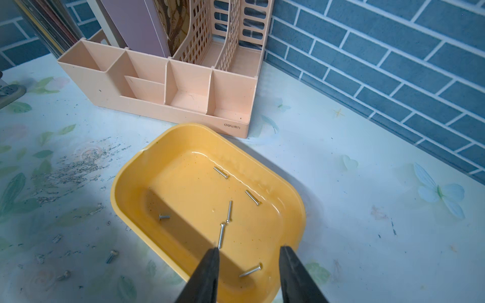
Along the gripper's own axes, the screw @ [260, 266] is offset from the fingertips by 0.022 m right, 0.162 m down and 0.097 m forward.
The shallow yellow-orange plastic storage tub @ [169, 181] sits 0.246 m from the gripper's fingertips.
